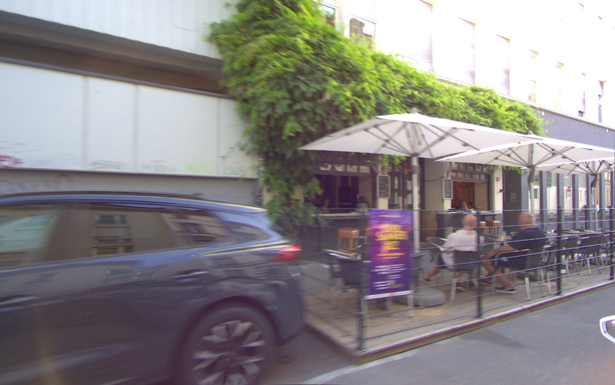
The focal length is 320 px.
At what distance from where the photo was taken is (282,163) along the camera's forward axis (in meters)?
7.05

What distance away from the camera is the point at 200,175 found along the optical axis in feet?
21.3

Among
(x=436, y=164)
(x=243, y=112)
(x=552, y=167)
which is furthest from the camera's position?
(x=436, y=164)

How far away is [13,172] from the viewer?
5034 millimetres

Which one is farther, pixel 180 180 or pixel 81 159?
pixel 180 180

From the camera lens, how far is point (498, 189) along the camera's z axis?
11639 mm

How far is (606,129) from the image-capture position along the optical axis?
1667 cm

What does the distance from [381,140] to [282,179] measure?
2550 mm

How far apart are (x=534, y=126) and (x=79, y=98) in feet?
41.4

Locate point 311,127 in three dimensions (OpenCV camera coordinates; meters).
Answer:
(0.03, -1.22, 5.96)

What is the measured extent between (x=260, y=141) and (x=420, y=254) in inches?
195

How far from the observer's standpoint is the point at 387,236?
316cm

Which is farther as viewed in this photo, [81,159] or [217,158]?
[217,158]

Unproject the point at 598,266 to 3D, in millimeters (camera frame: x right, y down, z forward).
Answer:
(6209, 1476, 6795)

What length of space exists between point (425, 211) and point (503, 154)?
3.41 metres

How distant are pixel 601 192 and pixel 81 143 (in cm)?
2150

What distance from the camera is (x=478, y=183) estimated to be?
11922 millimetres

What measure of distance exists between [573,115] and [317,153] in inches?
559

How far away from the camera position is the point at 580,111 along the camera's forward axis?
15.6 meters

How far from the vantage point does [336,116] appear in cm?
615

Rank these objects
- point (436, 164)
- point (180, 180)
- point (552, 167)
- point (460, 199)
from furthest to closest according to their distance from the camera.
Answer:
point (460, 199) → point (436, 164) → point (552, 167) → point (180, 180)

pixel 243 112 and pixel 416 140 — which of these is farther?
pixel 243 112

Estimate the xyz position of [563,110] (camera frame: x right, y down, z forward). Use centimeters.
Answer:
(1138, -362, 1414)
